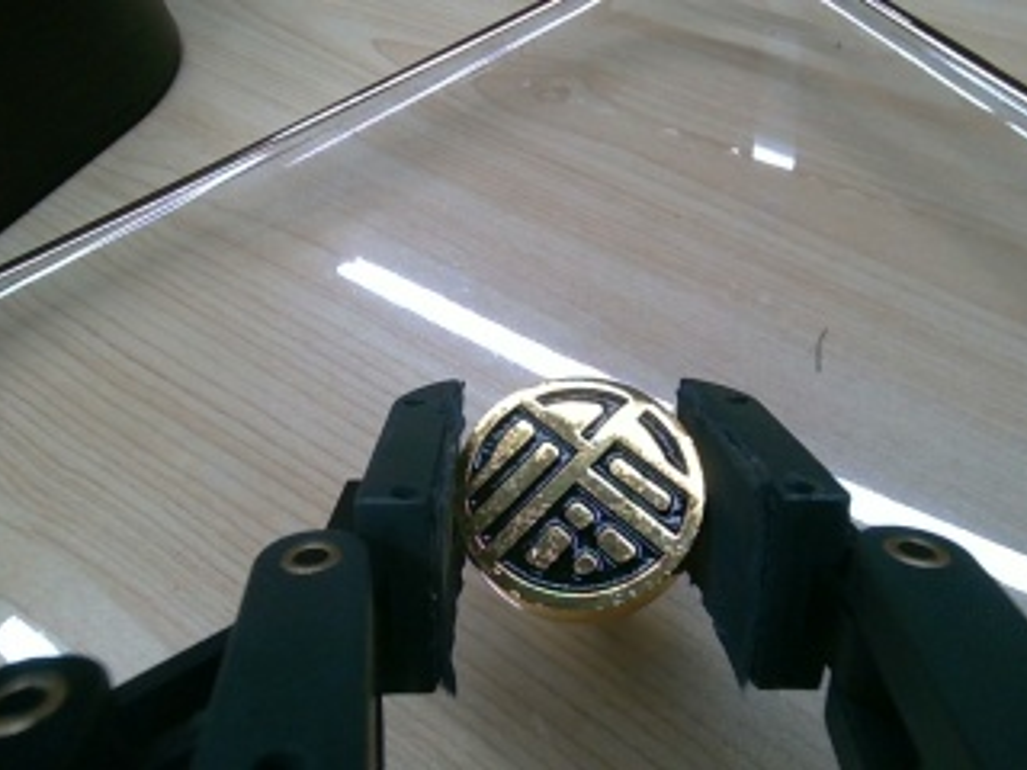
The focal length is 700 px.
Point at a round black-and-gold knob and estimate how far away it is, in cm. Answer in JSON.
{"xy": [582, 476], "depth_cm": 8.8}
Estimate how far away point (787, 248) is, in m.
0.16
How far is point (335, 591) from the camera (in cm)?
6.3
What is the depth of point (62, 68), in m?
0.18
